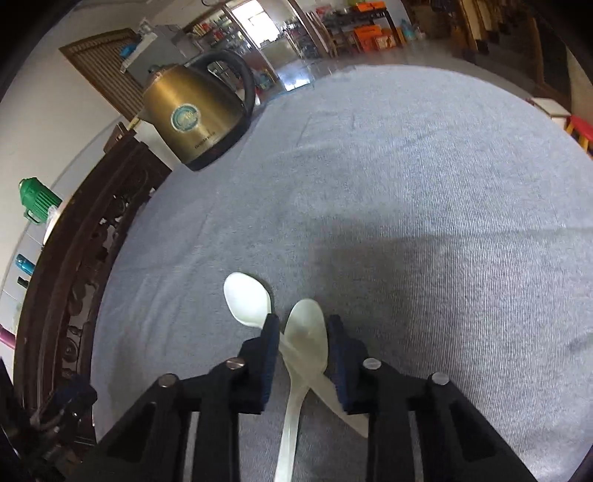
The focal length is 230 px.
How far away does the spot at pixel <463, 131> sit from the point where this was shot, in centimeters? 14.5 cm
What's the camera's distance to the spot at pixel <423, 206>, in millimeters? 135 mm
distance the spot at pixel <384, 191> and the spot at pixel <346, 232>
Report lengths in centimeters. 4.4 cm
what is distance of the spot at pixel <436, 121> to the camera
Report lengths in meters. 0.165 m
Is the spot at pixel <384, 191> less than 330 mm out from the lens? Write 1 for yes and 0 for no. 1
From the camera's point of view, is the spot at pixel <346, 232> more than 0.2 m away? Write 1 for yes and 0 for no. 0
